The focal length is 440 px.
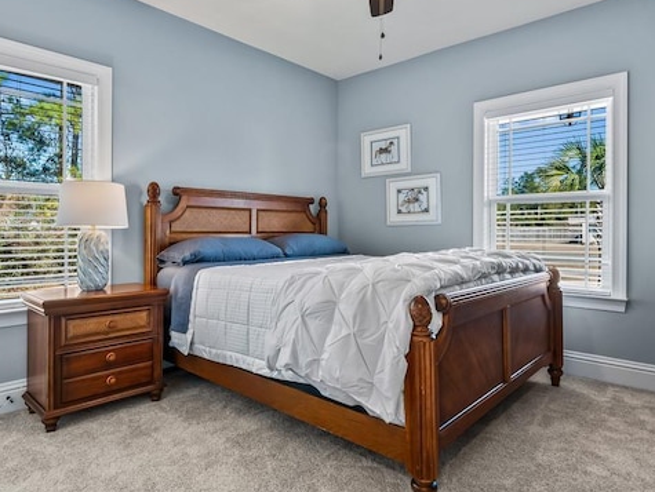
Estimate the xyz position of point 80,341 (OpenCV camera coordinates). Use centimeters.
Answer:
(-134, 51, 244)

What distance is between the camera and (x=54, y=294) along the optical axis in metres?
2.49

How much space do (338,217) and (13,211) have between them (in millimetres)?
2936

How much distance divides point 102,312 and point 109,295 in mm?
96

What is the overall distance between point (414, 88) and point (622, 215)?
2062 millimetres

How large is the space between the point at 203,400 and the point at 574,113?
10.8 ft

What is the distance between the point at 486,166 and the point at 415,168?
2.20 ft

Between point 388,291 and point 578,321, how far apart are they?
7.21 feet

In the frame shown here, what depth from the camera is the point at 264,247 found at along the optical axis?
11.4 feet

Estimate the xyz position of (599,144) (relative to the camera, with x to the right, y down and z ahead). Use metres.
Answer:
(1.97, -0.74, 3.13)

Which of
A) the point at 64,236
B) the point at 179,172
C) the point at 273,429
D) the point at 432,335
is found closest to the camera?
the point at 432,335

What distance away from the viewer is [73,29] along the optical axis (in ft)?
9.17

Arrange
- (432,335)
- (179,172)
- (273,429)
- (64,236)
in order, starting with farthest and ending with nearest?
1. (179,172)
2. (64,236)
3. (273,429)
4. (432,335)

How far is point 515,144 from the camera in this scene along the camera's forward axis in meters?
3.54

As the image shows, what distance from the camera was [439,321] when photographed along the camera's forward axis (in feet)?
5.55

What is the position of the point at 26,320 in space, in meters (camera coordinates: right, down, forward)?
(-1.80, 0.44, 2.68)

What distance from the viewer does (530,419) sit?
2.48 m

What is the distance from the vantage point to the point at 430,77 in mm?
3943

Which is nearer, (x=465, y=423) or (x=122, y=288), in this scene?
(x=465, y=423)

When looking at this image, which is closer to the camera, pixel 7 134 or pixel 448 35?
pixel 7 134

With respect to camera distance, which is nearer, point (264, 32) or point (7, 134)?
point (7, 134)

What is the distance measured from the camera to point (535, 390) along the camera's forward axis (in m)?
2.92

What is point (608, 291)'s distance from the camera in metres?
3.11
